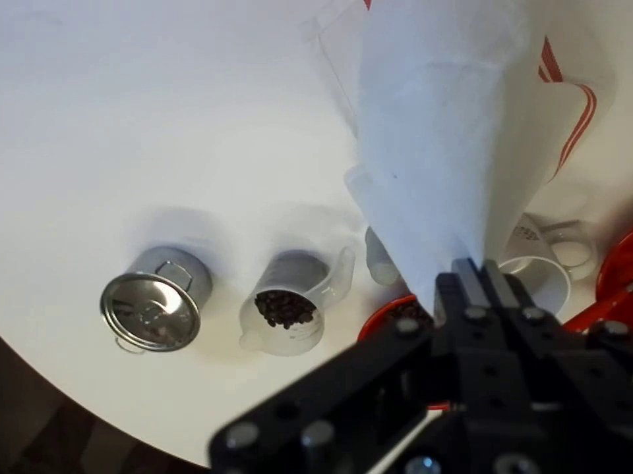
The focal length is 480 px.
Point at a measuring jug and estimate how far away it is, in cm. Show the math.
Location: (294, 274)
Edge pixels: (264, 352), (320, 255)
Size in the image = √((320 - 264)² + (352 - 255)²) = 112 px
Physical size ≈ 11.8 cm
Distance = focal length · physical size / size in the image = 480 · 11.8 / 112 = 50.6 cm
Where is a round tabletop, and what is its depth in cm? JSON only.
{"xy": [94, 164], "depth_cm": 48.2}
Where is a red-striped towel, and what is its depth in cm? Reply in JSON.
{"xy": [436, 138], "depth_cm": 17.2}
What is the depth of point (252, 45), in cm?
42.8
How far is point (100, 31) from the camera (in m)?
0.423
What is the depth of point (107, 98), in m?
0.451
